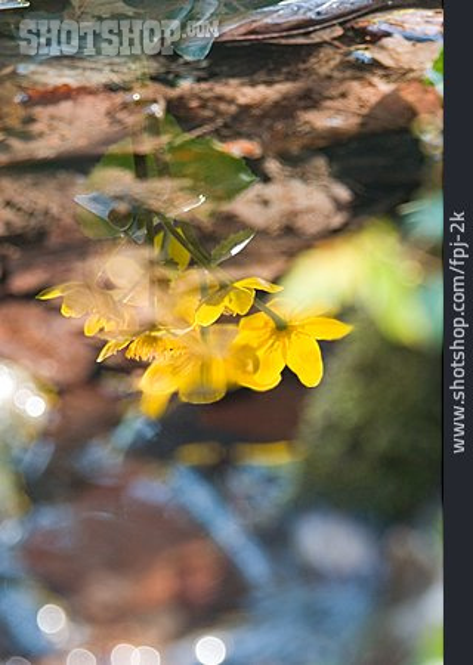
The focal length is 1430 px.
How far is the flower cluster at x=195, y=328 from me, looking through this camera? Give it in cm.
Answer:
48.9 cm.
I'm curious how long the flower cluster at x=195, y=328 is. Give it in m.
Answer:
0.097 m.
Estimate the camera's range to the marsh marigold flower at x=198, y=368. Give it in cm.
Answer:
48.9 cm.
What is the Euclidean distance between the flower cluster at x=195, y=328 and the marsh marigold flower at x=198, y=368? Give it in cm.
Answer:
1.4 cm.
